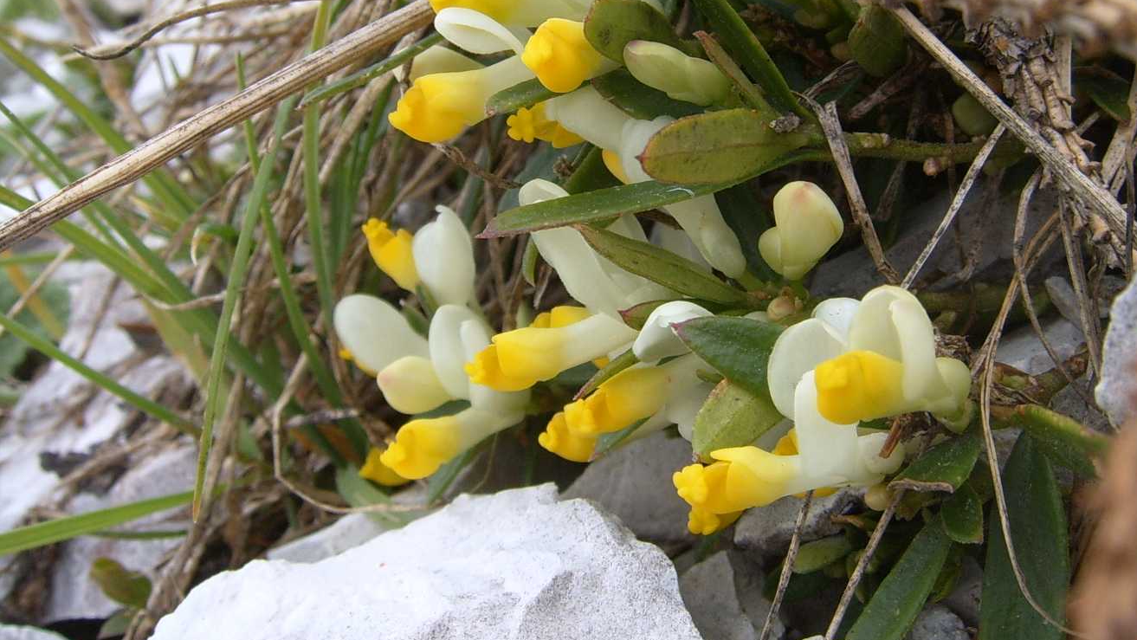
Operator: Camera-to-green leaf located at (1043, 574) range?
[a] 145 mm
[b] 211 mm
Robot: a
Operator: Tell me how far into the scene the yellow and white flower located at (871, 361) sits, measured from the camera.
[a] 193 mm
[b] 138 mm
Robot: b
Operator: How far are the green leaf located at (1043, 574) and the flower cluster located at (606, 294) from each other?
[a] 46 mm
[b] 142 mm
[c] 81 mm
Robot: a
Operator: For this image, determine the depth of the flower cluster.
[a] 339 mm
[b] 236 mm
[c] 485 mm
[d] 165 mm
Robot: d
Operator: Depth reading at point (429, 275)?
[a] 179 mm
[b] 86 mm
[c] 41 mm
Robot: a
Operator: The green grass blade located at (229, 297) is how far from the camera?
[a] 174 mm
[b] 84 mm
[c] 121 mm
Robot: a
